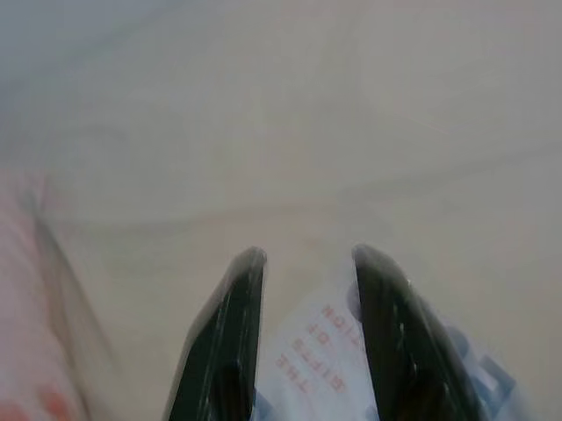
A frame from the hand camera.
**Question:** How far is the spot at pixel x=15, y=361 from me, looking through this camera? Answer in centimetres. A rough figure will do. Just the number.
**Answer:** 27

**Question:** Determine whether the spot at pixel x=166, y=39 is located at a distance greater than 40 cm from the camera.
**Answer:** yes

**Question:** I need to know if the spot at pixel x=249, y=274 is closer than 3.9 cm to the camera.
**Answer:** no

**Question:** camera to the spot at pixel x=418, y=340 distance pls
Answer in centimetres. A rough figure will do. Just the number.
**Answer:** 7

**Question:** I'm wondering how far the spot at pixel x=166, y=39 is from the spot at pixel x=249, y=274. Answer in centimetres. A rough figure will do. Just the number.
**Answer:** 93

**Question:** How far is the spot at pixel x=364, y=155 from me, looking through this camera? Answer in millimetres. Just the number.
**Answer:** 397

